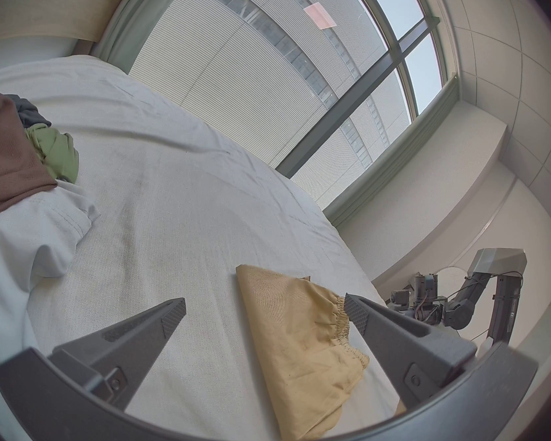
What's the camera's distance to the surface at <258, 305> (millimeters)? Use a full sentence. The surface at <258, 305> has a depth from the camera of 224 mm.
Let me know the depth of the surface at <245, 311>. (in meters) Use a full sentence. The range from the camera to the surface at <245, 311> is 0.236 m.
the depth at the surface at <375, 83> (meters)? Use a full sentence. In camera coordinates, the surface at <375, 83> has a depth of 1.065 m.
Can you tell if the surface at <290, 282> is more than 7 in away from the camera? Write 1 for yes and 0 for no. 1
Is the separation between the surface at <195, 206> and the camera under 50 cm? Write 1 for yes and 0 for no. 1
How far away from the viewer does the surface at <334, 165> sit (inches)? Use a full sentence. The distance between the lens and the surface at <334, 165> is 62.6 in.
